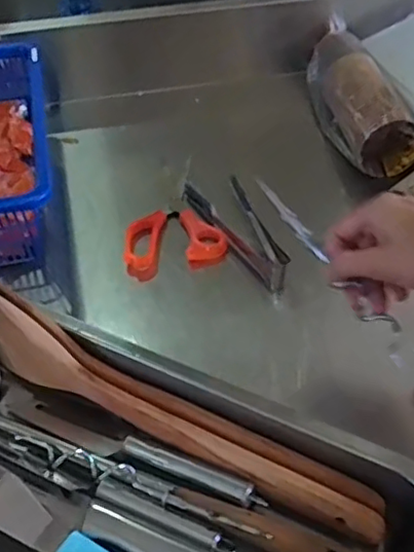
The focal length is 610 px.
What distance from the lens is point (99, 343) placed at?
47.3cm

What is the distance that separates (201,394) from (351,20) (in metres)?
0.63

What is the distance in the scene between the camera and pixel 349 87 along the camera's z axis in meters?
0.72

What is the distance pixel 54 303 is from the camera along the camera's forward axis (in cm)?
57.1

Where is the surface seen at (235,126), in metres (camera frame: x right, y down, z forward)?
(0.039, -0.199, 0.845)

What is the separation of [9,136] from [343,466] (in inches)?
21.79

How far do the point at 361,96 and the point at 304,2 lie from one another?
0.24m

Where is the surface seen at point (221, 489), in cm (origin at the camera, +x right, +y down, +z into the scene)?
(1.0, 14.8, 41.2)

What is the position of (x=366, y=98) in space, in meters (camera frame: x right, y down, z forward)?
(0.177, -0.195, 0.695)

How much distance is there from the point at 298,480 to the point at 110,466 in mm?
135

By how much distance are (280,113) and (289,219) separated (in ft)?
1.30

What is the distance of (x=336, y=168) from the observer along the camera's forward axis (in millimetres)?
747

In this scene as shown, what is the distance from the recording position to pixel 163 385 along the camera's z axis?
0.45m

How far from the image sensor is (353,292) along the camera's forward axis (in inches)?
17.97

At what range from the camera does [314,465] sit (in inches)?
16.07

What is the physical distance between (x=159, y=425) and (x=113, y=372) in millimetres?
57

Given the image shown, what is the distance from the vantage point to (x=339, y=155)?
0.74 meters

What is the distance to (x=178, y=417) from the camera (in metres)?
0.44
